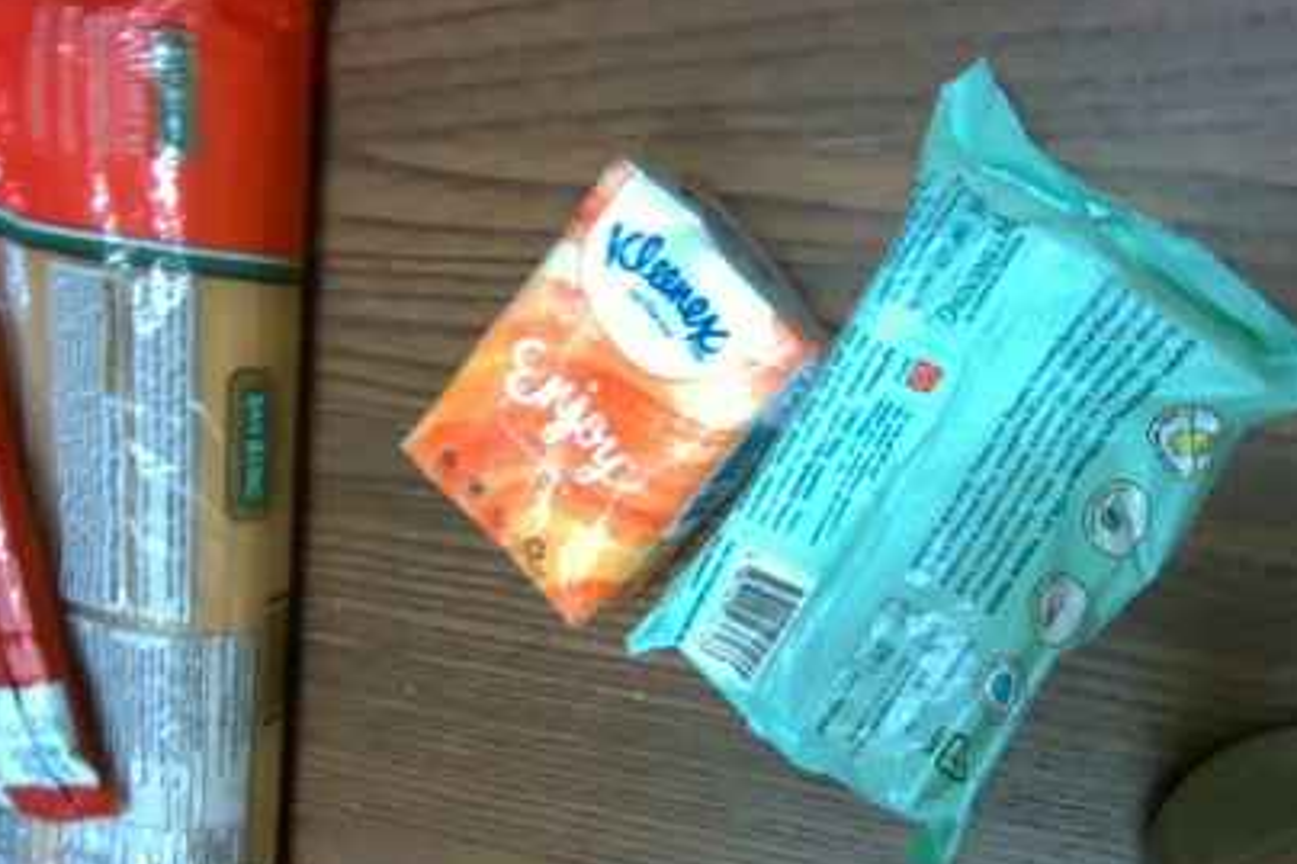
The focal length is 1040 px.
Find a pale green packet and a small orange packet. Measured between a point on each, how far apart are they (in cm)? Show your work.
Pale green packet: pixel (1054, 367), depth ≈ 17.1 cm
Small orange packet: pixel (605, 419), depth ≈ 19.3 cm
Gap across the image ≈ 7.8 cm
Depth gap = 19.3 - 17.1 = 2.2 cm
Total distance = √(gap across the image² + depth gap²) = √(7.8² + 2.2²) = 8.1 cm
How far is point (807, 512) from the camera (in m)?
0.188
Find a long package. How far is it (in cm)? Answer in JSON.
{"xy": [130, 81], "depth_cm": 20.1}
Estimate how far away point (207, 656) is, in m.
0.233
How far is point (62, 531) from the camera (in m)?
0.228
